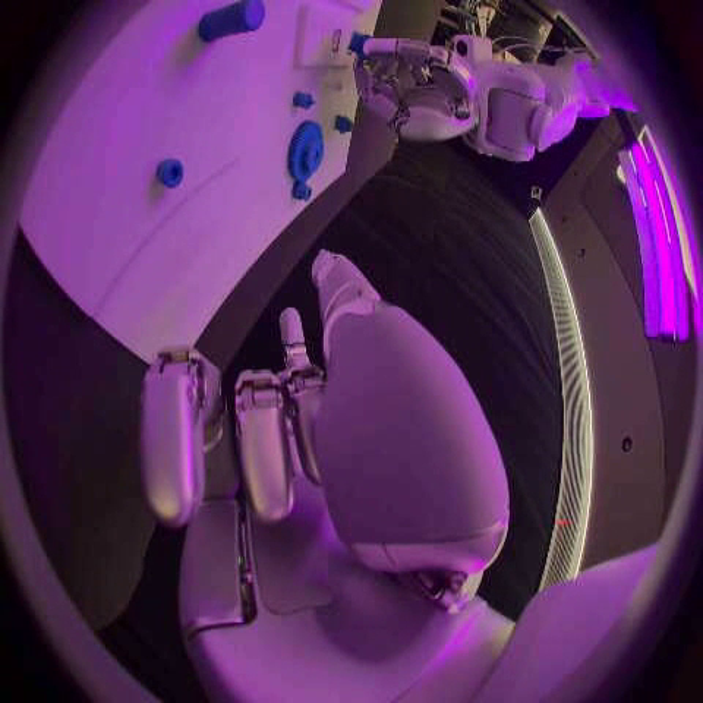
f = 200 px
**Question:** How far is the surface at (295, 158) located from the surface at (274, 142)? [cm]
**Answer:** ~3.4 cm.

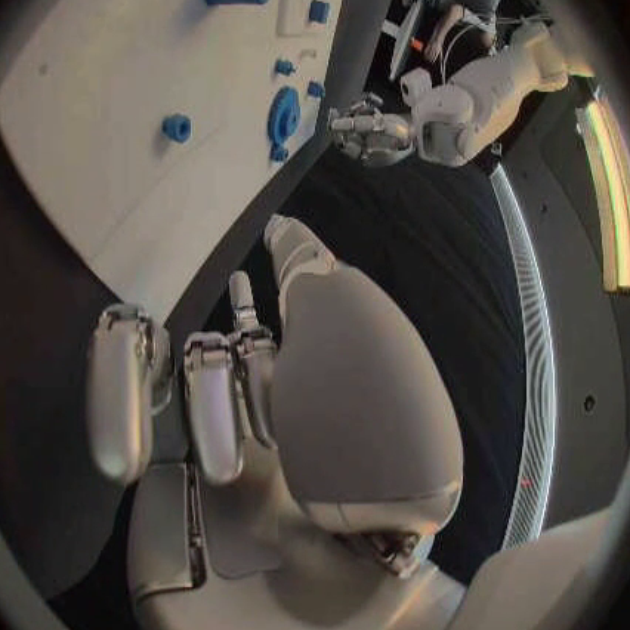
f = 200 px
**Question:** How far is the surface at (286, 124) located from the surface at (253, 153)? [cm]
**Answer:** ~5.1 cm.

